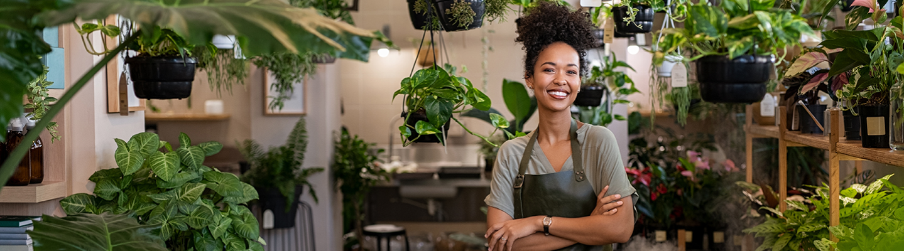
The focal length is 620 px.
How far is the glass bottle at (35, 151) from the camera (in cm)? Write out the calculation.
Edges: (33, 119), (37, 183)
Physical size ≈ 20.7 cm
Apparent size = √((37 - 33)² + (183 - 119)²) = 64 px
Distance from the camera = focal length · physical size / apparent size = 620 · 20.7 / 64 = 200.5 cm
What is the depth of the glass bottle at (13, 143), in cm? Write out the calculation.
Edges: (18, 117), (18, 186)
Physical size ≈ 21.3 cm
Apparent size = 186 - 117 = 69 px
Distance from the camera = focal length · physical size / apparent size = 620 · 21.3 / 69 = 191.4 cm
